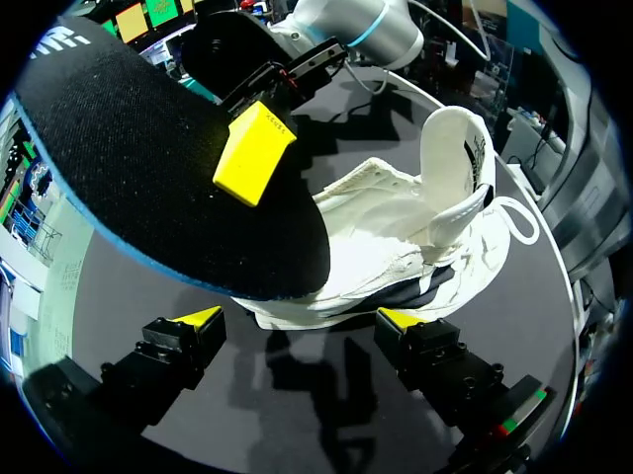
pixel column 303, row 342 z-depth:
7.1 inches
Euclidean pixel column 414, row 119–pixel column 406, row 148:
5.2 inches
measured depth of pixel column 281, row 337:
7.2 inches
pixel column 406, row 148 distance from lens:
12.1 inches
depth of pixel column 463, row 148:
3.0 inches
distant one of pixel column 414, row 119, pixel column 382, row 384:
Pixel column 414, row 119
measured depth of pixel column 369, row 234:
7.2 inches
